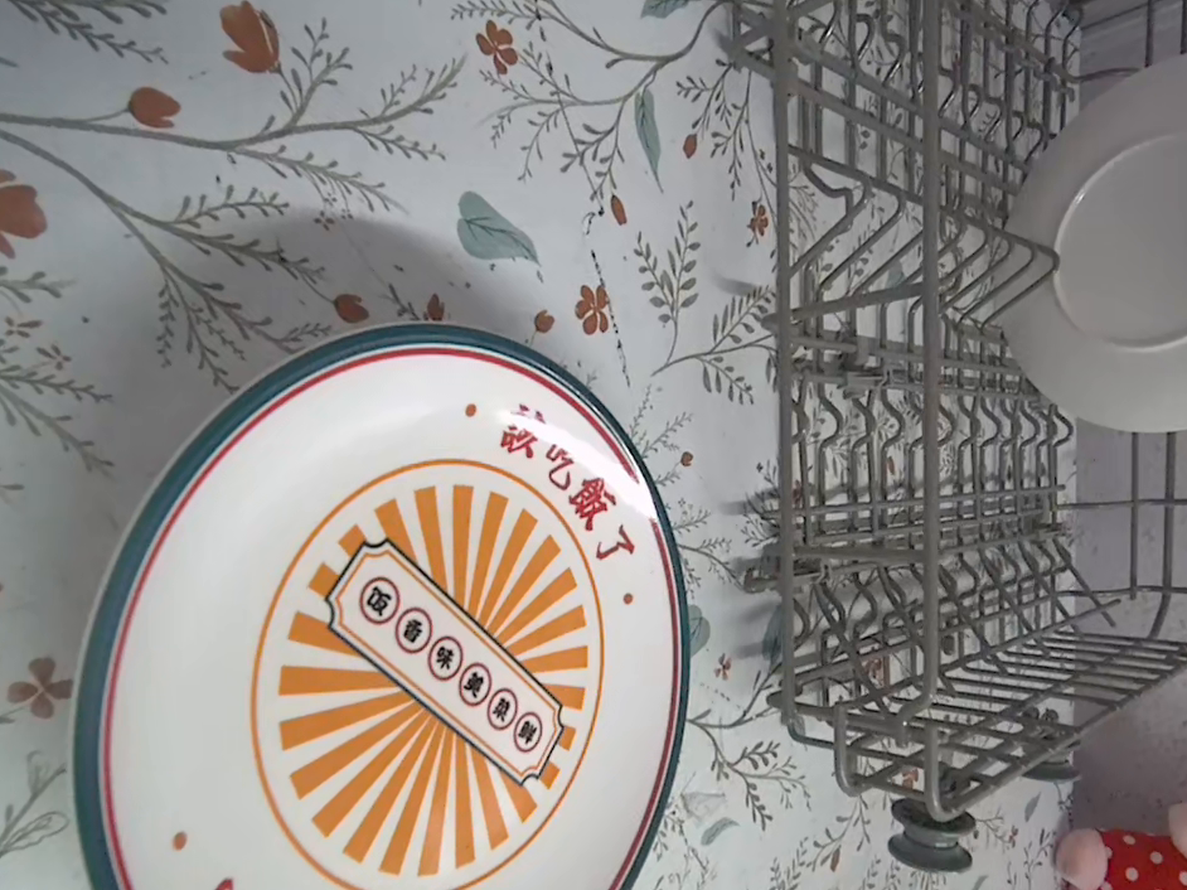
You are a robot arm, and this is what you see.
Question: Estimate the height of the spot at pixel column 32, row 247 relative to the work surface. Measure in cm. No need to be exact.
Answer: 0 cm

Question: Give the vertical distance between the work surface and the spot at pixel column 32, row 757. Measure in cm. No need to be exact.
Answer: 0 cm

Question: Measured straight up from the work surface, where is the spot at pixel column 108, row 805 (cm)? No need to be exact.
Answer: 3 cm

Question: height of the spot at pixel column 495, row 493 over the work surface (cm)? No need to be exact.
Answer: 2 cm

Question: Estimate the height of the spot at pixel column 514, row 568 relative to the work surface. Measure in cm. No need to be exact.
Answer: 2 cm

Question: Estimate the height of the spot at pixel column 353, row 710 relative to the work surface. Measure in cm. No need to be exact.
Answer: 2 cm

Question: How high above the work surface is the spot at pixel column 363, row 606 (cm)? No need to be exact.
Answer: 2 cm

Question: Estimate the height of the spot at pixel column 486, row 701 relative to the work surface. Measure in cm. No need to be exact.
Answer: 2 cm

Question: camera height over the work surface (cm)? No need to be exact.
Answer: 22 cm

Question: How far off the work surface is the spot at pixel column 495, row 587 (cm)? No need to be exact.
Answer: 2 cm

